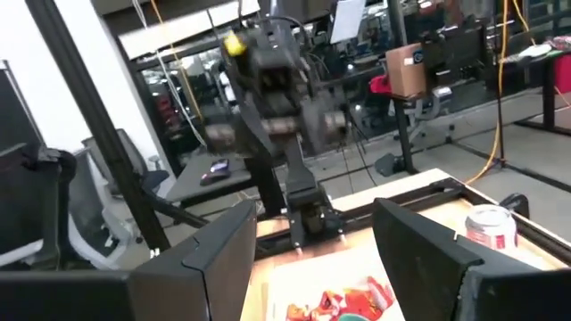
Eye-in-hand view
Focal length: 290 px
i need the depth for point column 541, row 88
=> I'd say 3.57 meters.
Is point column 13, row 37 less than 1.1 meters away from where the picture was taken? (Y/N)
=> N.
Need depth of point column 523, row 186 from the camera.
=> Maybe 2.05 meters.
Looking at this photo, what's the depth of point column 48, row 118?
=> Maybe 2.20 meters.
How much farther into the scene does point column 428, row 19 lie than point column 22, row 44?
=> by 1.36 meters
